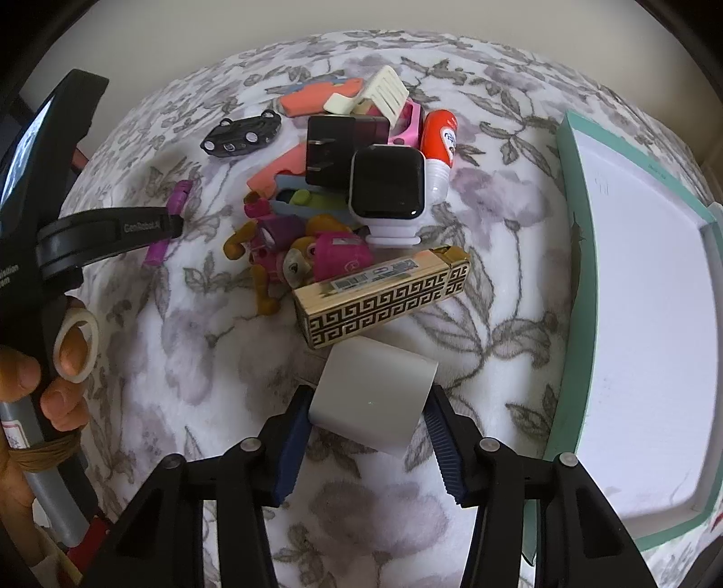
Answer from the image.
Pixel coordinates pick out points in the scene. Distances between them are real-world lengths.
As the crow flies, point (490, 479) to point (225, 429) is 133 mm.
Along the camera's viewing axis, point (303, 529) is 112 mm out.
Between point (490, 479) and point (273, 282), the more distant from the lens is point (273, 282).
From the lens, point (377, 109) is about 133 mm away.
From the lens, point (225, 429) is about 131 mm away.
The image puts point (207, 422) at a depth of 134 mm.
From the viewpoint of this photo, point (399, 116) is 147 mm away.
